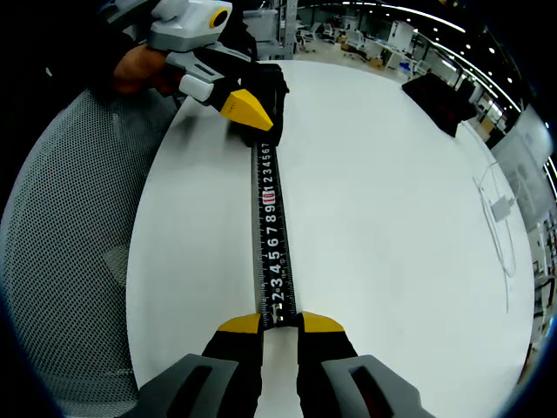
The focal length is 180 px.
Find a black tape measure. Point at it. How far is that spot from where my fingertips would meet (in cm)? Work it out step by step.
Where the fingertips would meet: at (285, 306), depth ~ 12.5 cm
Black tape measure: at (273, 269), depth ~ 12.0 cm
Forward = object depth - fingertip depth = 12.0 - 12.5 = -0.5 cm
Right of the fingertips ~ -0.8 cm
Down from the fingertips ~ -3.0 cm
Distance = sqrt(forward**2 + right**2 + down**2) = sqrt((-0.5)**2 + (-0.8)**2 + (-3.0)**2) = 3.1 cm
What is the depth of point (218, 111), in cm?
15.0
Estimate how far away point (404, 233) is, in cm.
15.8
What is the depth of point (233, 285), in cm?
13.5
